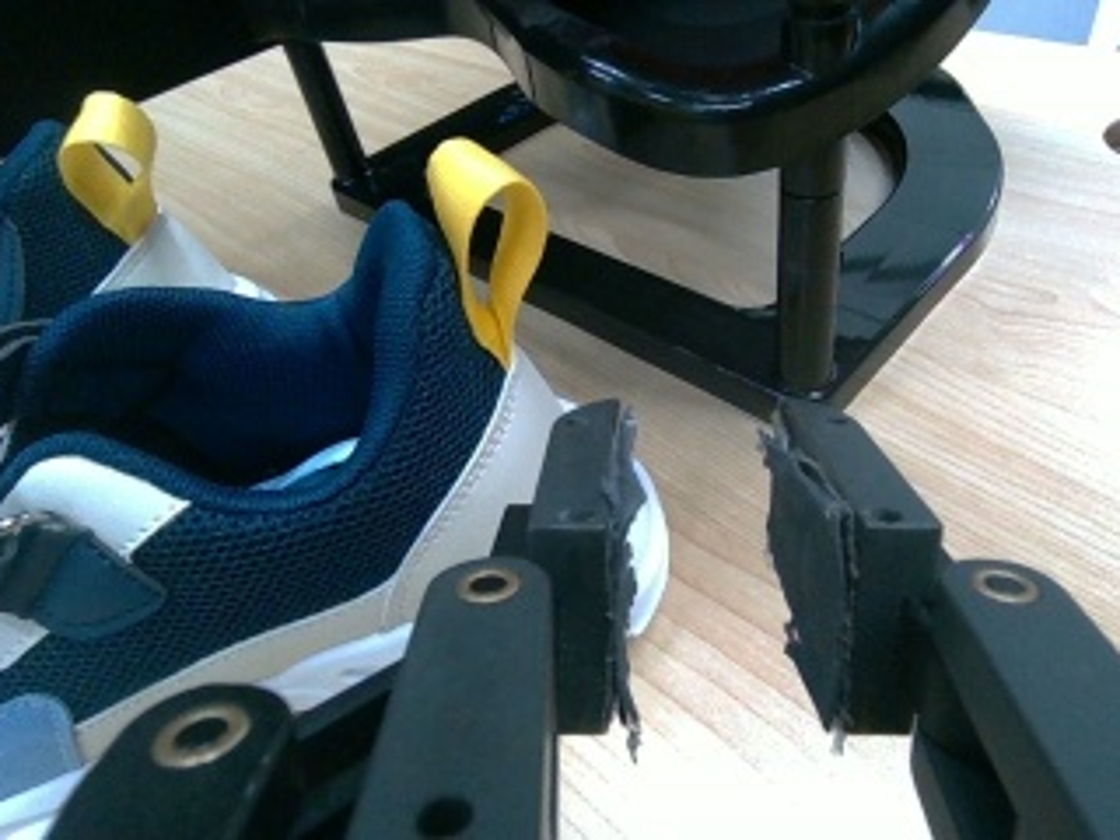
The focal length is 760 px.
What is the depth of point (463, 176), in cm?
13.1
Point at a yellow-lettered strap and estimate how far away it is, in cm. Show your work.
Pixel: (113, 134)
Edge pixels: (108, 92), (108, 225)
Apparent size = 225 - 92 = 133 px
Real size: about 3.3 cm
Distance from the camera = focal length * real size / apparent size = 760 * 3.3 / 133 = 18.9 cm
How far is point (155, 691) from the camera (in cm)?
14.7
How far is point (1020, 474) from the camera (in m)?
0.210
